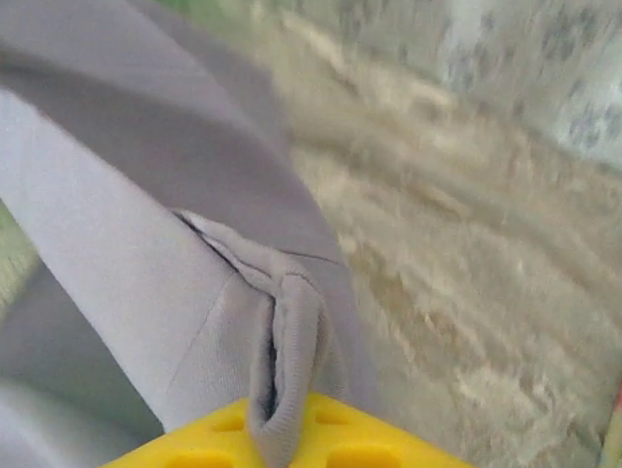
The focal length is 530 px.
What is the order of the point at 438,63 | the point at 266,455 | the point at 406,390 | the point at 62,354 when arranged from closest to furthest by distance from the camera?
the point at 266,455 < the point at 62,354 < the point at 406,390 < the point at 438,63

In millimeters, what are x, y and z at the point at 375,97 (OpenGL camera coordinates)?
(59, 126, -486)

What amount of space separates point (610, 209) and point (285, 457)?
46.2cm

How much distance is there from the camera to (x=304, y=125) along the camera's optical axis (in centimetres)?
46.2

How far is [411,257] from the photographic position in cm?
41.2

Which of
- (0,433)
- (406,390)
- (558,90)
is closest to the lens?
(0,433)

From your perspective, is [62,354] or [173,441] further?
[62,354]

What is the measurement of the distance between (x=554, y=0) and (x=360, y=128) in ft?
0.566

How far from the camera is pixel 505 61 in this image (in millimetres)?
447

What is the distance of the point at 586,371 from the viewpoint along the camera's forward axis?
38.3cm

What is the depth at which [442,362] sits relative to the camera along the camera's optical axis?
0.375 metres

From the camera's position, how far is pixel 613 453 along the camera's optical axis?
1.135ft

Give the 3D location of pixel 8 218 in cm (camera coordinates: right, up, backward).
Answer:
(-23.4, 1.2, -38.9)

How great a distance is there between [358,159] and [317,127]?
4.7cm

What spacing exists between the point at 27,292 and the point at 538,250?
387 mm

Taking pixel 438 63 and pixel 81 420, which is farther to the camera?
pixel 438 63

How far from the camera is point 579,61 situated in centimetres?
41.6

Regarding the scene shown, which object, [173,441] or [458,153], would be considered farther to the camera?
[458,153]

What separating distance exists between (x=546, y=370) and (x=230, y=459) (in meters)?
0.362

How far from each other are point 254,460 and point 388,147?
0.412 metres

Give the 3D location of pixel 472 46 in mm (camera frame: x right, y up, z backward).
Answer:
(137, 160, -454)

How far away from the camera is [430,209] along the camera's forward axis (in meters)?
0.435

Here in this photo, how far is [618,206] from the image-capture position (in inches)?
17.94
